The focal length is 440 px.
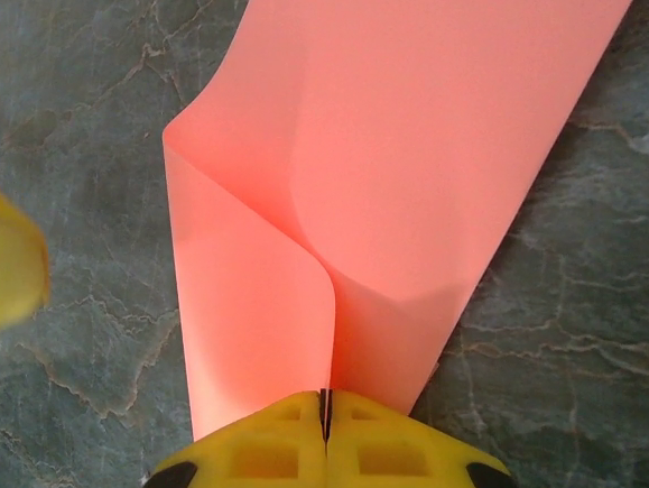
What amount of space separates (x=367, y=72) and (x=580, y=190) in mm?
50

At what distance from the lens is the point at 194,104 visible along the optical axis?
5.25 inches

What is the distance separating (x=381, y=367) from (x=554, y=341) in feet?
0.11

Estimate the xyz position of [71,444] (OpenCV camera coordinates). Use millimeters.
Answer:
(-96, 76, 164)

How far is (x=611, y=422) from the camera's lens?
2.63 inches

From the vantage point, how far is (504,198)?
0.08 metres

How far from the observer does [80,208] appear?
17.3 cm

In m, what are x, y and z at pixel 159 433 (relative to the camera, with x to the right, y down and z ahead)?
(-0.050, 0.058, 0.133)

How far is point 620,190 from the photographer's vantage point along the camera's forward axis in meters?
0.07

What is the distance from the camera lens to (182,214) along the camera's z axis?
5.19 inches

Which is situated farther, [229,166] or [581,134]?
[229,166]

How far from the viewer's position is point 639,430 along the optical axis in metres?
0.07

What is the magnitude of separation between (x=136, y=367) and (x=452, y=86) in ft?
0.41

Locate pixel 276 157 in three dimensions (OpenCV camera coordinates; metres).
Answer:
(-0.012, -0.021, 0.110)

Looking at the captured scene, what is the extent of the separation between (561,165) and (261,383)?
8.1cm

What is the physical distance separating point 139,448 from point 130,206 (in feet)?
0.26

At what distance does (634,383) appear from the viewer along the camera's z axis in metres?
0.07

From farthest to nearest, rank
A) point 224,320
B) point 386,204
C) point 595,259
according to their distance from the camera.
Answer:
point 224,320
point 386,204
point 595,259

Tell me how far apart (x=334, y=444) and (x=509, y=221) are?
4.8cm

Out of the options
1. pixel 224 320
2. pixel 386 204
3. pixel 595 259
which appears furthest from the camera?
pixel 224 320

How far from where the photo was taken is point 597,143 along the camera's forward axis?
2.79 inches

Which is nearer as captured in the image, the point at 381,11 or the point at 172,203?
the point at 381,11

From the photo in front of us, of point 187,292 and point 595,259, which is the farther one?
point 187,292
